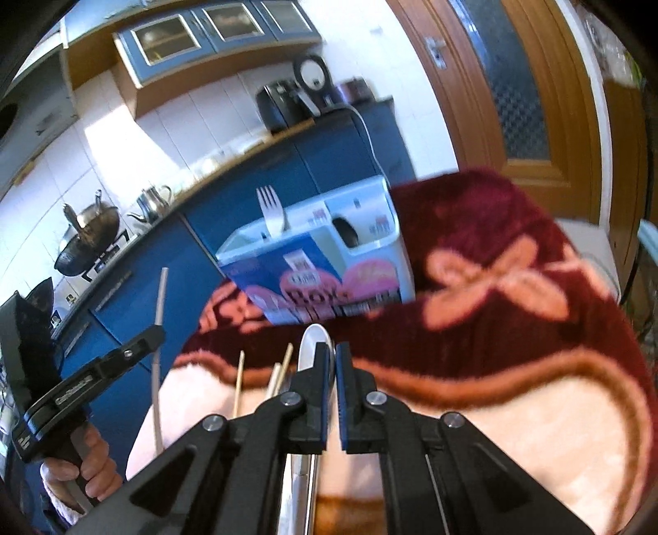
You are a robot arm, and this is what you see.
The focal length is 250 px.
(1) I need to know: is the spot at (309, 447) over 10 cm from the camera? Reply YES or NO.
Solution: NO
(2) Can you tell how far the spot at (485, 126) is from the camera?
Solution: 89.3 cm
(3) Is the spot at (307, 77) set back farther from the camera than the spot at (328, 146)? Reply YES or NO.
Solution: YES
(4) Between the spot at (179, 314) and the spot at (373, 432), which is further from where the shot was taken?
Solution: the spot at (179, 314)
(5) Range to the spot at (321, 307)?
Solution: 26.5 cm
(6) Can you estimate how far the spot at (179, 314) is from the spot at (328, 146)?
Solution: 82.3 cm
